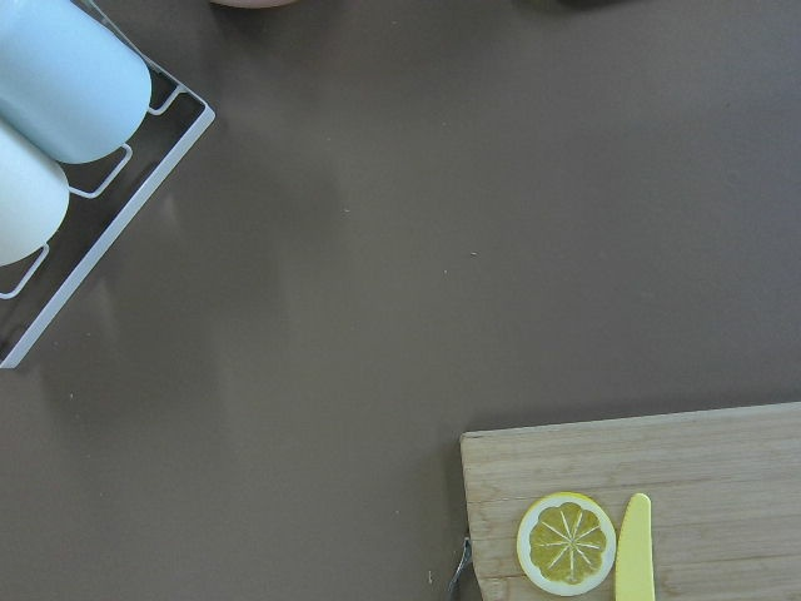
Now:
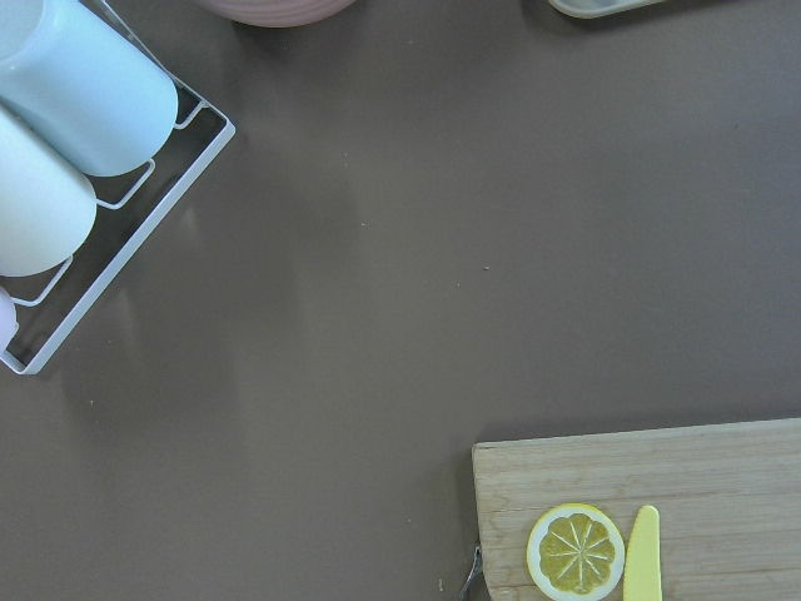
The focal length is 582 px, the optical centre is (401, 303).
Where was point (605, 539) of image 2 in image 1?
[596, 527]
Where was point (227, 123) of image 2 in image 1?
[205, 108]
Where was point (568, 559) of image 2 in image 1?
[559, 548]
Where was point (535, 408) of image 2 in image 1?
[524, 396]
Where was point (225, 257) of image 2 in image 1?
[206, 246]
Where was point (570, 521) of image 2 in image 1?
[560, 510]
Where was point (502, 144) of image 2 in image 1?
[489, 127]
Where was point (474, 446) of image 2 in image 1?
[463, 435]
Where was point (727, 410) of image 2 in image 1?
[720, 395]
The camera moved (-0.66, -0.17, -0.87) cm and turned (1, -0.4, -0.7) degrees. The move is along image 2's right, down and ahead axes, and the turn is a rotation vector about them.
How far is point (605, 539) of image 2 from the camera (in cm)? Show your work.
Same point in image 1: (596, 527)
Lens distortion: small
With the camera's turn undone = (596, 527) rotated by (-1, 0.4, 0.7) degrees = (599, 542)
Disparity in x = 599 - 605 = -6 px, too small to triangulate
Depth ≈ 34.8 cm
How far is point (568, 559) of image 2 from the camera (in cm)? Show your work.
Same point in image 1: (559, 548)
Lens distortion: small
With the camera's turn undone = (559, 548) rotated by (-1, 0.4, 0.7) degrees = (561, 562)
Disparity in x = 561 - 568 = -7 px, too small to triangulate
Depth ≈ 34.7 cm
